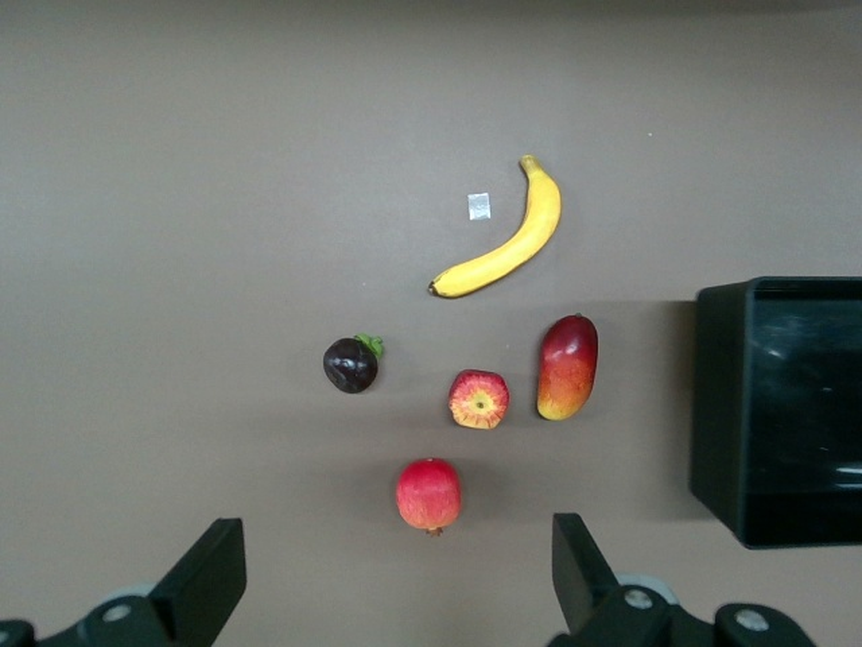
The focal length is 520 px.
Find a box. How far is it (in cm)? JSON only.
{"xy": [789, 405], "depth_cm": 61.7}
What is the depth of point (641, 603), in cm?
10.2
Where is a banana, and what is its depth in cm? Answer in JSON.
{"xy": [529, 239], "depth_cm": 57.1}
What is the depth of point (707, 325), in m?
0.57
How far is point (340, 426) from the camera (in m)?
0.63
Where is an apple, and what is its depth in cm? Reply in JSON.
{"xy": [477, 398], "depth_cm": 56.4}
